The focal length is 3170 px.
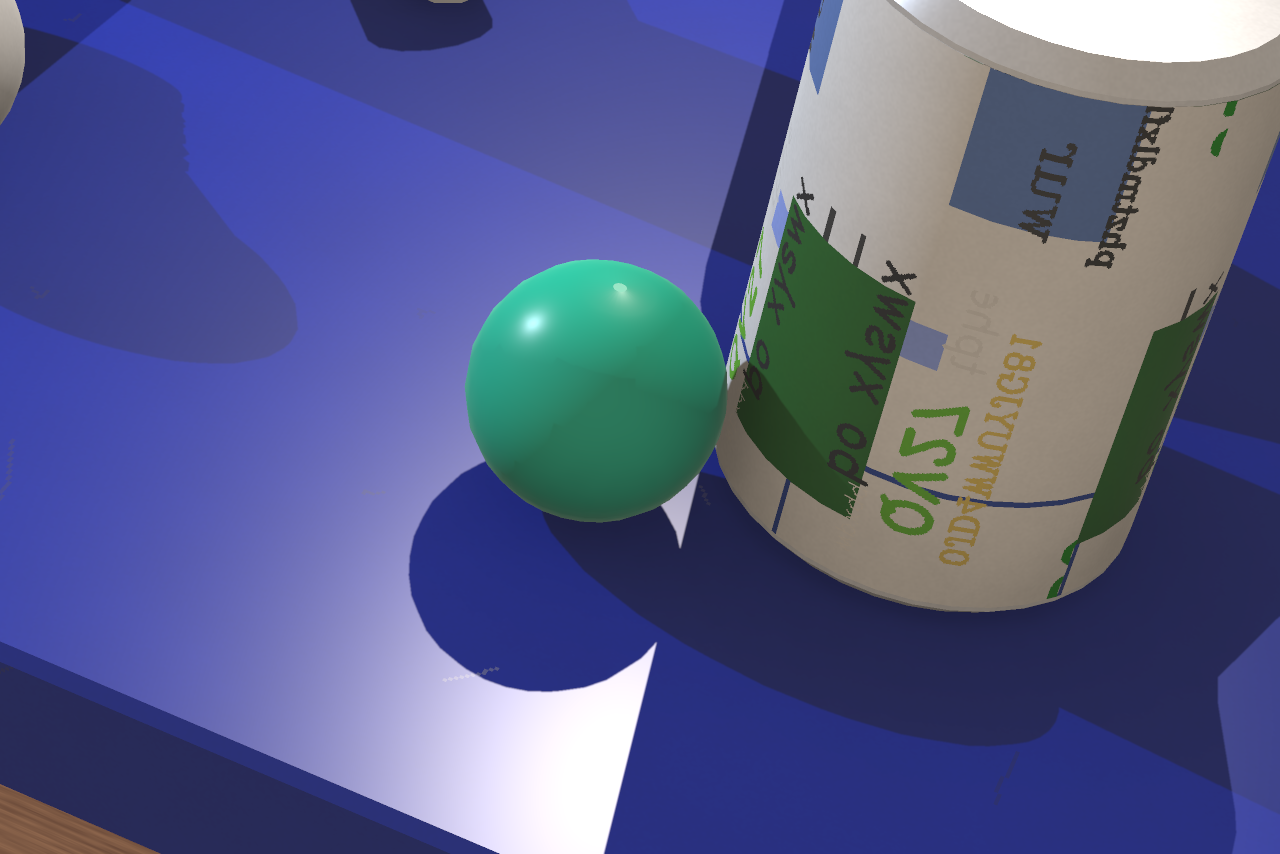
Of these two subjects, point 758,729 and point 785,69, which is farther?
point 785,69

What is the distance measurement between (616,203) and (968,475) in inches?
4.78

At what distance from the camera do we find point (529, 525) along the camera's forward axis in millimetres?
522

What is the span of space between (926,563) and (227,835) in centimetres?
12.0

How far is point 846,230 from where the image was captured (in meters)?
0.487

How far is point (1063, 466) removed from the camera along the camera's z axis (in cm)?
50.2

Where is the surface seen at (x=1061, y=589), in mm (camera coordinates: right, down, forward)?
(70, 27, 525)

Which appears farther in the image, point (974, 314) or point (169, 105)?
point (169, 105)

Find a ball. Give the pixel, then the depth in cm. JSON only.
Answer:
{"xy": [596, 390], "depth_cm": 49.6}

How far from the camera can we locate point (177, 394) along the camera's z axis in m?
0.531

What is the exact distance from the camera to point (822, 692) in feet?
1.655

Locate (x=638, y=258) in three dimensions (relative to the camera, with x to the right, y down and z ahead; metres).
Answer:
(0.000, -0.031, 0.584)

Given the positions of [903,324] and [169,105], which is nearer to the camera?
[903,324]

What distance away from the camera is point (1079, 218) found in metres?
0.468

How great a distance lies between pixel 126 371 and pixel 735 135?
0.476ft

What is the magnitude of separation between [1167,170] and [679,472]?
0.094 meters

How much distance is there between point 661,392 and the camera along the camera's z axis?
49.9cm

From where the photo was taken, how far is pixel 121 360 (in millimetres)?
535
